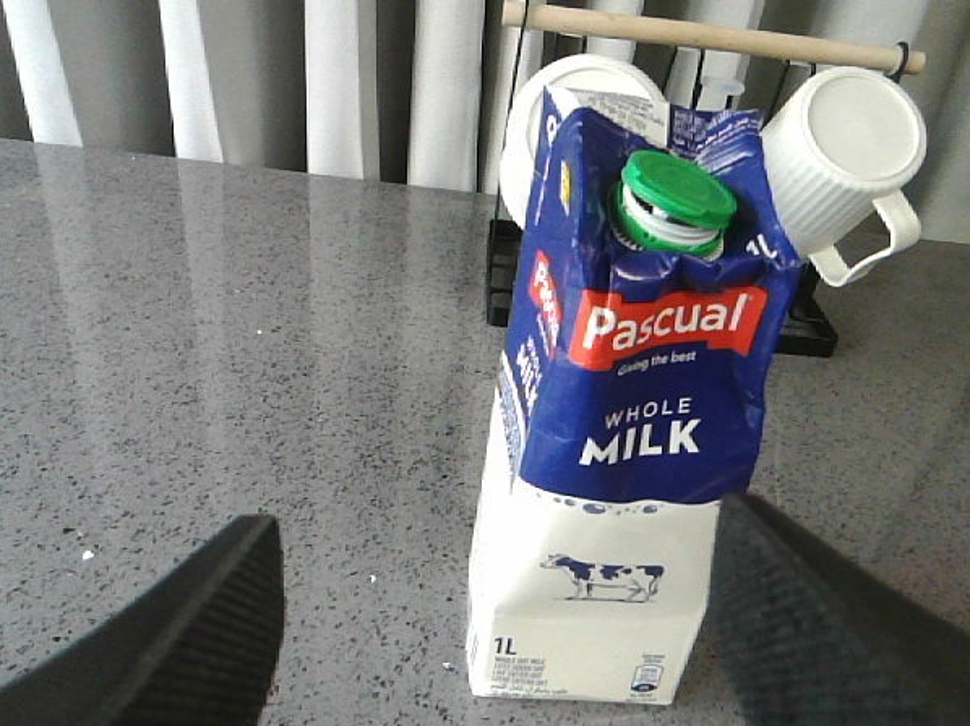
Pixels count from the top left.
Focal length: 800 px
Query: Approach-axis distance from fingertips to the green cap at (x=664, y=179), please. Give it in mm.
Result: 103 millimeters
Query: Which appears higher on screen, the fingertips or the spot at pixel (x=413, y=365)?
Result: the spot at pixel (x=413, y=365)
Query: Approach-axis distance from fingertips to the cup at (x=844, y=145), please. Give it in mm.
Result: 329 millimeters
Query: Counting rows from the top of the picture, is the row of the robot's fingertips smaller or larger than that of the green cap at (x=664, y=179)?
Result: larger
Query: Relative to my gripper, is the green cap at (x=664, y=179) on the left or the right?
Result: right
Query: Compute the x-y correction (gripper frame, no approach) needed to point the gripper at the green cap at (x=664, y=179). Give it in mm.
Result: 38 millimeters right, 43 millimeters up
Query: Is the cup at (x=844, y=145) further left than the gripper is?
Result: no
